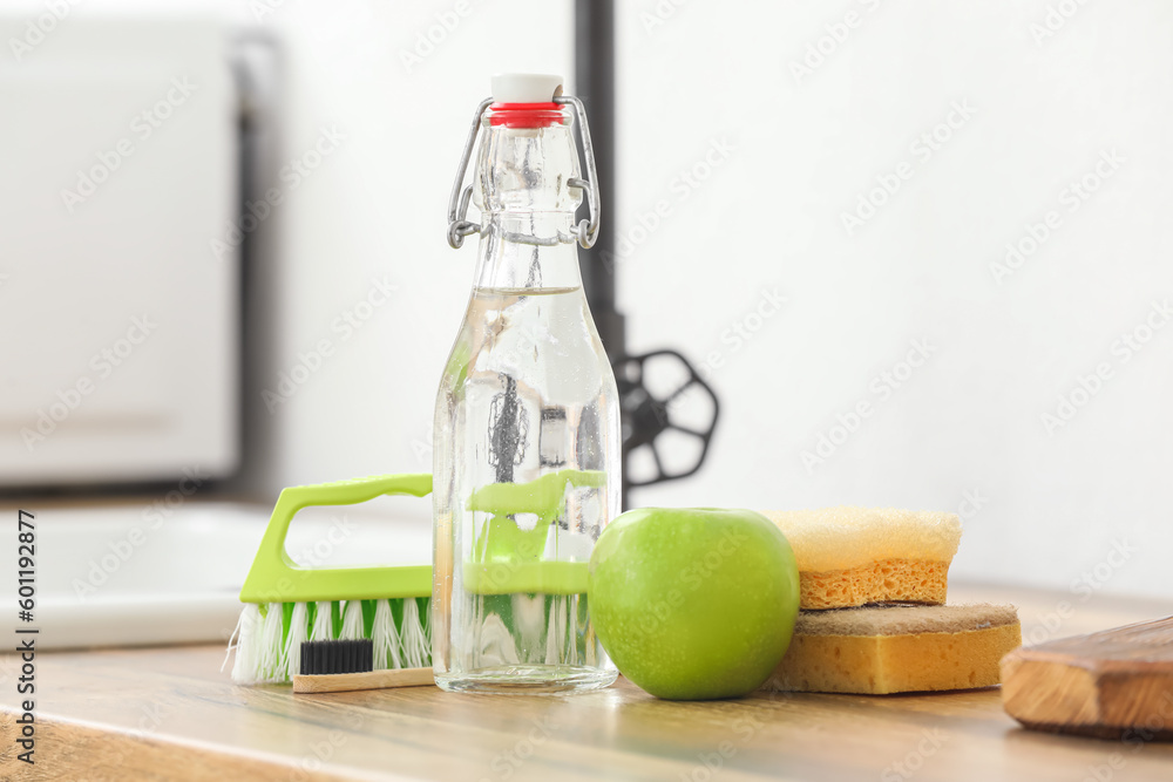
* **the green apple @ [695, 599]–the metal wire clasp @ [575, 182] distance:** 16.2 centimetres
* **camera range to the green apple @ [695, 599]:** 71.2 centimetres
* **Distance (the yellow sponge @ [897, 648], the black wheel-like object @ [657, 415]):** 37.7 centimetres
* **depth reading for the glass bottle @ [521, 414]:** 75.7 centimetres
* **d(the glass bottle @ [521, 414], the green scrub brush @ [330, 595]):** 9.8 centimetres
